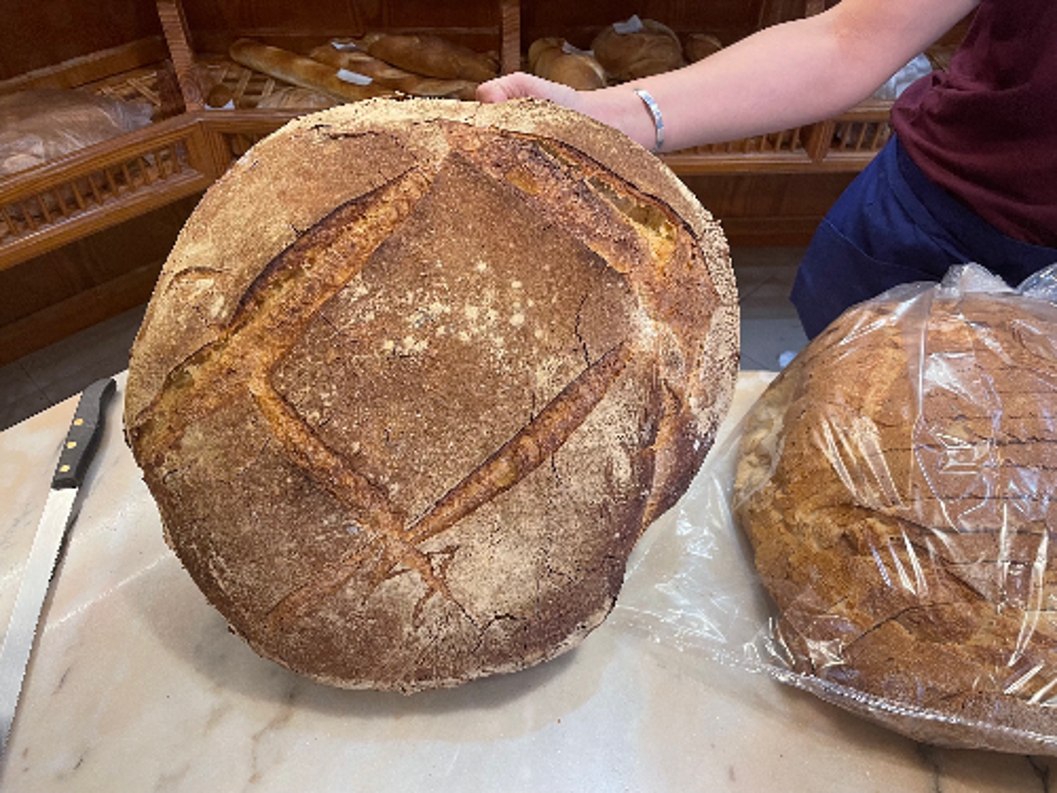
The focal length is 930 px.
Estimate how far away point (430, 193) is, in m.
0.564
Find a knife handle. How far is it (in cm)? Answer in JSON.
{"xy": [83, 434], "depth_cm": 78.7}
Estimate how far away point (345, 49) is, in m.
1.137
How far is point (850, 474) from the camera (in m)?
0.641
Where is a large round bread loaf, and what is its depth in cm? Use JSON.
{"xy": [430, 383], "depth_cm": 54.2}
